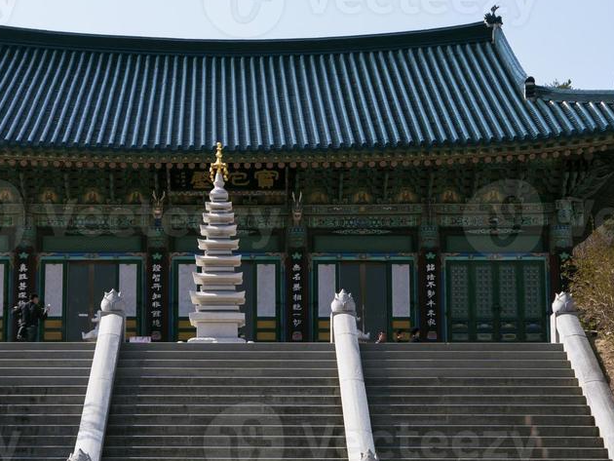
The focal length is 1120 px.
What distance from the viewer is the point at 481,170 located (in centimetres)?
2712

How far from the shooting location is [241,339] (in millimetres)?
23407

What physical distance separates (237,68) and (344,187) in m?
7.24

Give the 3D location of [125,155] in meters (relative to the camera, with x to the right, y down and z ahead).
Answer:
(-4.11, -1.70, 25.16)

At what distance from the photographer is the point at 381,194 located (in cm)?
2747

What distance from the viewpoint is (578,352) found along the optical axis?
20.9 m

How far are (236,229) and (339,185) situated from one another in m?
3.37

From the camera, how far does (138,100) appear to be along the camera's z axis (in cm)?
3034

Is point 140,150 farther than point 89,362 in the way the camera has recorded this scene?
Yes

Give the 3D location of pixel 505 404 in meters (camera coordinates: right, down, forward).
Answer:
(3.37, 2.98, 19.32)

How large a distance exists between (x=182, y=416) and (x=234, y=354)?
275 cm

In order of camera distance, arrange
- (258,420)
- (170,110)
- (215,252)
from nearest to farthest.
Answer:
1. (258,420)
2. (215,252)
3. (170,110)

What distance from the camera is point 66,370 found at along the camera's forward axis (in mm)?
20192

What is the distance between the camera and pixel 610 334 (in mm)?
22770

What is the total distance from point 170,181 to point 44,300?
4.17m

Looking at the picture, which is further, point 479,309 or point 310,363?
point 479,309

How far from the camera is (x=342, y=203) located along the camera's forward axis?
90.2ft

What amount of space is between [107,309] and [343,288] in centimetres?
757

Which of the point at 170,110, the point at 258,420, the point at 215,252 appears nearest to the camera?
the point at 258,420

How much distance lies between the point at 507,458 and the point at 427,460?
1291mm

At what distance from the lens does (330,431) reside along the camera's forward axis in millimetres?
18294

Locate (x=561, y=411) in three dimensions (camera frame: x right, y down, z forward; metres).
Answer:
(4.31, 3.08, 19.28)
